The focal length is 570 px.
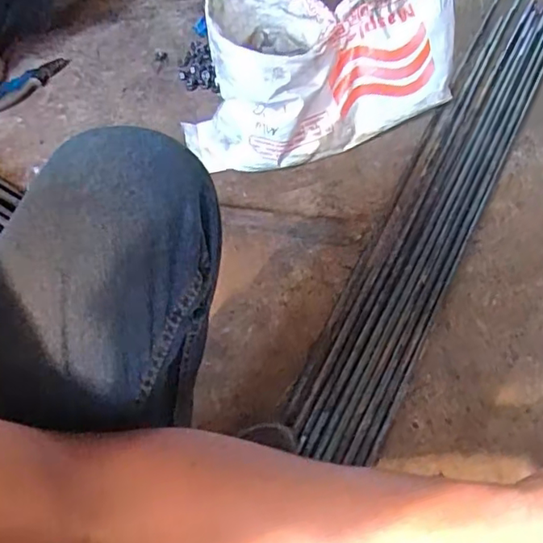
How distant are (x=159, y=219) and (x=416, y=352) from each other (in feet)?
1.657

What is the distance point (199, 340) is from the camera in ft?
1.435

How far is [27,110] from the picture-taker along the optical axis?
44.01 inches

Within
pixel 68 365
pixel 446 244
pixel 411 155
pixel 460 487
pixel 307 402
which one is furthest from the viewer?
pixel 411 155

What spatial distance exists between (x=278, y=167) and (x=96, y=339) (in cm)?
65.0

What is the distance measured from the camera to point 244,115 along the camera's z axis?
2.940ft

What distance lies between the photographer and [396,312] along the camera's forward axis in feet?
2.622

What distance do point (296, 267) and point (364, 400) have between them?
0.234 metres

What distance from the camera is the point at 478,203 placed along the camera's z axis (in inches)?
34.94

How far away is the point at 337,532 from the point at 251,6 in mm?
809

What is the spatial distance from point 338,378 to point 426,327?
0.145 metres

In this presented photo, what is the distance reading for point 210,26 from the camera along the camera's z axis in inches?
31.63

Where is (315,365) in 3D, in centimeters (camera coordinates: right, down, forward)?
(5.9, 12.6, 76.4)

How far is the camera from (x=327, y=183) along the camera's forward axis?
94.6cm

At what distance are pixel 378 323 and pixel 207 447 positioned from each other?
0.497 metres

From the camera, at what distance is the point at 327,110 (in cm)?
91.5

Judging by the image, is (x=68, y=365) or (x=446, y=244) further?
(x=446, y=244)

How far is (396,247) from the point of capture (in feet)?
2.793

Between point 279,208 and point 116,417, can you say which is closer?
point 116,417

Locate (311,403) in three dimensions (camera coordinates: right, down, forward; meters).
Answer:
(0.052, 0.169, 0.738)

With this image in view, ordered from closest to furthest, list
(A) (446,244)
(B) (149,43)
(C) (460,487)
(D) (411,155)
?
1. (C) (460,487)
2. (A) (446,244)
3. (D) (411,155)
4. (B) (149,43)

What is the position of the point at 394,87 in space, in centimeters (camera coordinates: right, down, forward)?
(20.4, -30.6, 92.1)

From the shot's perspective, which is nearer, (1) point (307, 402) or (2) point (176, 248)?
(2) point (176, 248)
